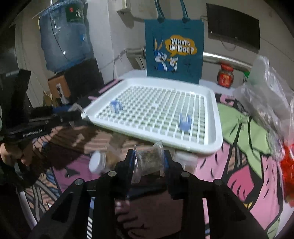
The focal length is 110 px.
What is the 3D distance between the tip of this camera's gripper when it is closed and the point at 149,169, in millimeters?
22

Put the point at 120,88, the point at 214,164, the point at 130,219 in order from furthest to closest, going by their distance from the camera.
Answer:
the point at 120,88
the point at 214,164
the point at 130,219

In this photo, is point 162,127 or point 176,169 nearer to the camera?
point 176,169

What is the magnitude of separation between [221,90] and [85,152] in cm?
52.2

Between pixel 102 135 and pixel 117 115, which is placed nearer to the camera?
pixel 102 135

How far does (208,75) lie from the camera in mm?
1307

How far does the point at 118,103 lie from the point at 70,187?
0.240m

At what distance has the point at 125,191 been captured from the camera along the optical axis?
65 mm

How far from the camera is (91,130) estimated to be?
251mm

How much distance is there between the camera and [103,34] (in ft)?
1.368

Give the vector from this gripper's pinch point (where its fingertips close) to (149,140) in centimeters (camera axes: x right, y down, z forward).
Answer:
(0.2, -1.0, 5.2)

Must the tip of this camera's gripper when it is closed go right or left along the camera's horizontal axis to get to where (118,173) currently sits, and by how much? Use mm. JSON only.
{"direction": "left", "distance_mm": 24}

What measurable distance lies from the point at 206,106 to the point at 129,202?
291 mm

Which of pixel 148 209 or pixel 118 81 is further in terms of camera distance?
pixel 118 81

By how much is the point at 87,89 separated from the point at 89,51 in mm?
210

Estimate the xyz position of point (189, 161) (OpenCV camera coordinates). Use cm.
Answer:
(6.2, 5.7, 15.1)

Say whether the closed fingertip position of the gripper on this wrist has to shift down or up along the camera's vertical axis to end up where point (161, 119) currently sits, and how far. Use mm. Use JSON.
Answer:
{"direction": "up", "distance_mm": 46}

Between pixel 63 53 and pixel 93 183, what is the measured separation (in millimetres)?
529

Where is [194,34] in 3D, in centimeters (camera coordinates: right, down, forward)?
(18.5, -35.5, 31.8)

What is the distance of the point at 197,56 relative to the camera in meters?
0.370

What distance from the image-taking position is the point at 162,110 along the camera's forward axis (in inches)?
10.83

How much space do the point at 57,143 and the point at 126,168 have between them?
0.258m

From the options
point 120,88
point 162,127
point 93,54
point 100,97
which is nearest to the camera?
point 162,127

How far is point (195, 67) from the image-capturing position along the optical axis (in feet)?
1.319

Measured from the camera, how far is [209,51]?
1104 millimetres

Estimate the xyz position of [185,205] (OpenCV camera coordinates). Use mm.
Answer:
(22, 48, 50)

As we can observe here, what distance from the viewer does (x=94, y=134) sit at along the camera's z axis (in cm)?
24.1
